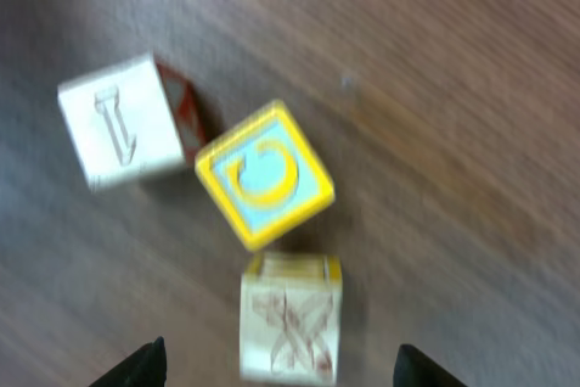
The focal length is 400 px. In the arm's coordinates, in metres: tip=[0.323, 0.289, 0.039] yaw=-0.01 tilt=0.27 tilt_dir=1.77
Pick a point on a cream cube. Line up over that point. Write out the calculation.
Cream cube: pixel (292, 281)
Where the gripper would land: (283, 329)
Error right in the picture ≈ 0.002 m
Error up in the picture ≈ 0.014 m
Picture right, in the arm's axes = (cos(yaw), sin(yaw)) = (cos(-0.01), sin(-0.01)) = (1.000, -0.010)
Picture up, in the arm's axes = (-sin(yaw), cos(yaw)) = (0.010, 1.000)
Move = error right * picture right + error up * picture up = 0.002 * (1.000, -0.010) + 0.014 * (0.010, 1.000) = (0.002, 0.014) m
New position = tip + move = (0.323, 0.289) + (0.002, 0.014) = (0.325, 0.303) m
Length of the move = sqrt(0.002^2 + 0.014^2) = 0.014 m
Lined up before moving (within 0.02 m)? 0.014 < 0.02, so yes
